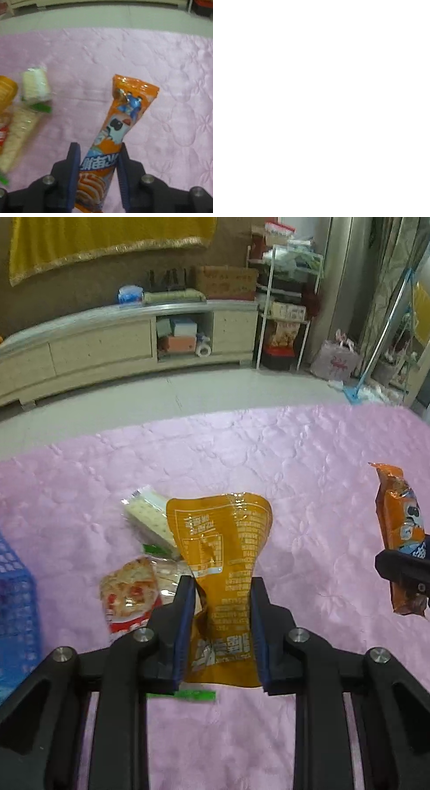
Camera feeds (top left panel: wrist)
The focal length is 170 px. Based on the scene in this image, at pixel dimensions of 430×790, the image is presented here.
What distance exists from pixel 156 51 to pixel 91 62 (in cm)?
12.8

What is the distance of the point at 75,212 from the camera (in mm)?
174

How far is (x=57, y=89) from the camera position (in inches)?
10.76

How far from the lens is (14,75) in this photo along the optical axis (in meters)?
0.297

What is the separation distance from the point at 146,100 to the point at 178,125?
0.139 meters

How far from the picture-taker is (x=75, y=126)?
0.774 ft

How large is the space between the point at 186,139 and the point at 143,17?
3.861 feet

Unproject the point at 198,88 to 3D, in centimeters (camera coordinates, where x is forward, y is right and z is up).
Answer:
(26.1, 16.0, 3.0)

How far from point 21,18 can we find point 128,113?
64.45 inches

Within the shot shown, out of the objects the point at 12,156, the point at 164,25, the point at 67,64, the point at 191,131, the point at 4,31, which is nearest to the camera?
the point at 12,156

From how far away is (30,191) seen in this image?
6.5 cm

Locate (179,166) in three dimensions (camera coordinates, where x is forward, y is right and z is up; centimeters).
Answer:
(19.8, 9.7, -7.8)

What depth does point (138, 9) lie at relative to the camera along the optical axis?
121.0 centimetres

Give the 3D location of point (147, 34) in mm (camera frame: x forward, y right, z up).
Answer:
(341, 91, 157)

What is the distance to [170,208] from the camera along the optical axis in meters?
0.057

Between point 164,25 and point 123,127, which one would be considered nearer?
point 123,127

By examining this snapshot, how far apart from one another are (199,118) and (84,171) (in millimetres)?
205

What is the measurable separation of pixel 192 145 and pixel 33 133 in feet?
0.749

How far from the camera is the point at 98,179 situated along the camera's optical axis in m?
0.099

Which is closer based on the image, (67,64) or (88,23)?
(67,64)

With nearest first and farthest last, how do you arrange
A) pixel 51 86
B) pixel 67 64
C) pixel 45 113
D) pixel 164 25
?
pixel 45 113, pixel 51 86, pixel 67 64, pixel 164 25

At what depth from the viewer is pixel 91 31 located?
0.356m
